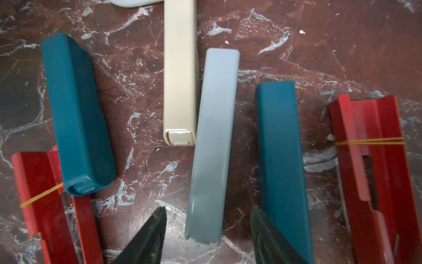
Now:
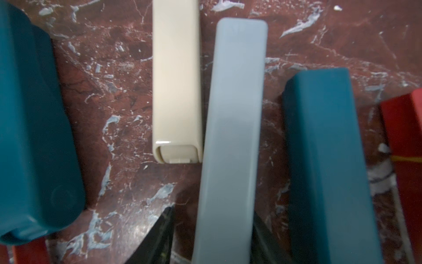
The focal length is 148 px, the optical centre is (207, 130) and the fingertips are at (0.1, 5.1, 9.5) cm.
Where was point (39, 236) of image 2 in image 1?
[89, 191]
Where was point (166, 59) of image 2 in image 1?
[173, 72]
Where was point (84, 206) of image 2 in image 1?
[115, 176]
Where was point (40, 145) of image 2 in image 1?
[89, 131]
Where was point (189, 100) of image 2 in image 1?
[187, 102]
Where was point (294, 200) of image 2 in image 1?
[260, 175]
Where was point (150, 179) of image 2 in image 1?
[160, 158]
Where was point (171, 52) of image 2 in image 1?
[176, 70]
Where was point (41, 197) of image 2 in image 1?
[92, 164]
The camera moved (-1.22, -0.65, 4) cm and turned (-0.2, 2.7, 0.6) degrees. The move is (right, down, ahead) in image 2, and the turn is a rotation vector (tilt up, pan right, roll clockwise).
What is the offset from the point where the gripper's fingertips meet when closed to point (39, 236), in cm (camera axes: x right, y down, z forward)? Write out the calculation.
Same point in image 1: (89, 191)
Lens distortion: small
Corrected for the turn = (89, 191) rotated by (0.2, -2.7, -0.6) degrees = (78, 194)
Shift in y = 194 - 236 = -42 px
Pixels from centre = 194 - 130 = 64 px
Depth = (focal length * move down - pixels from centre * move ahead) / shift = (148 * (-0.65) - 64 * 4) / (-42) = (-96.2 - 256) / (-42) = -352.2 / (-42) = 8.4 cm
Right of the camera ~ -9.6 cm
Down from the camera ~ 5.6 cm
Offset = (right, down, depth) - fingertips = (-9.6, 5.6, 8.4) - (0.1, 5.1, 9.5) = (-9.7, 0.5, -1.1) cm
If I closed now, would that point be between the fingertips? no
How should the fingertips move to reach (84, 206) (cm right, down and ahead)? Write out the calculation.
Same point in image 1: (115, 176)
Lens distortion: small
Corrected for the turn = (115, 176) rotated by (0.2, -2.7, -0.6) degrees = (106, 178)
Shift in y = 178 - 206 = -28 px
Pixels from centre = 178 - 130 = 48 px
Depth = (focal length * move down - pixels from centre * move ahead) / shift = (148 * (-0.65) - 48 * 4) / (-28) = (-96.2 - 192) / (-28) = -288.2 / (-28) = 10.3 cm
Right of the camera ~ -8.6 cm
Down from the camera ~ 5.0 cm
Offset = (right, down, depth) - fingertips = (-8.6, 5.0, 10.3) - (0.1, 5.1, 9.5) = (-8.7, -0.1, 0.8) cm
If I closed now, would that point be between the fingertips? no
